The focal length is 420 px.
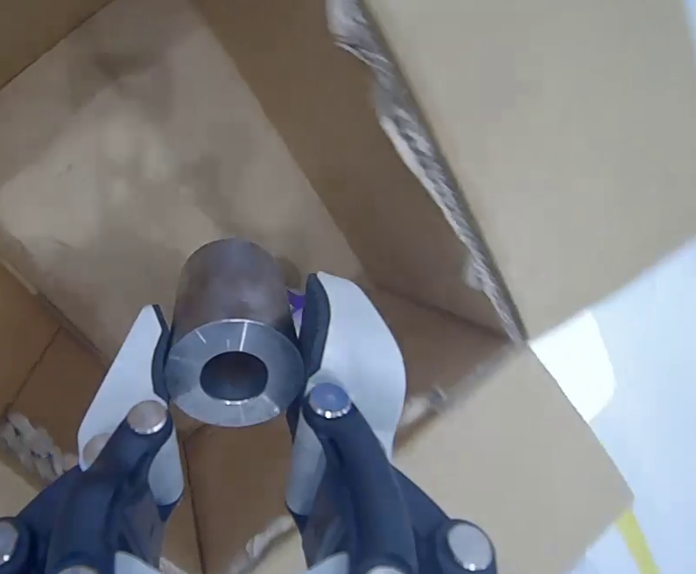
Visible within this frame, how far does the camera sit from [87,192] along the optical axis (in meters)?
0.273

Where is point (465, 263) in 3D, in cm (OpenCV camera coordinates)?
(5.9, -1.1, 23.5)

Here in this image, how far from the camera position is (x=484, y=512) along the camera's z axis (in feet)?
0.784

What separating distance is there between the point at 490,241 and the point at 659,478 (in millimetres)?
2192

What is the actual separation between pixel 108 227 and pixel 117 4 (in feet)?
0.509

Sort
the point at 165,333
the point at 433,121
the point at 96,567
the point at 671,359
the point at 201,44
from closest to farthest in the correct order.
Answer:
the point at 96,567 < the point at 165,333 < the point at 433,121 < the point at 201,44 < the point at 671,359

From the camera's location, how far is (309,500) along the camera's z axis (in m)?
0.095

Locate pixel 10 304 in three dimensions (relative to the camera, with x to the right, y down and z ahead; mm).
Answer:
(-222, 13, 241)

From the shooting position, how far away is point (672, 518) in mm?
2050

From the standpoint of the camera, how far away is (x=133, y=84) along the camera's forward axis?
27.2 cm

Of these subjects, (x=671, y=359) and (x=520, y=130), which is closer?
(x=520, y=130)

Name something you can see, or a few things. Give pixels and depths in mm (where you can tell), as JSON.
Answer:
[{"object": "bare box floor", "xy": [123, 152], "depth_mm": 279}, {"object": "hollow grey metal cylinder", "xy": [235, 353]}]

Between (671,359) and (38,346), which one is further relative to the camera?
(671,359)

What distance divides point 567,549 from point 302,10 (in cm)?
31.7

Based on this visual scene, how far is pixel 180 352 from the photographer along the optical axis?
0.106m

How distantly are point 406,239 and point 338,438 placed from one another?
0.195m

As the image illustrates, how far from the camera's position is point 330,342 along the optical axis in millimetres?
105

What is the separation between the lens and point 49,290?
275 mm
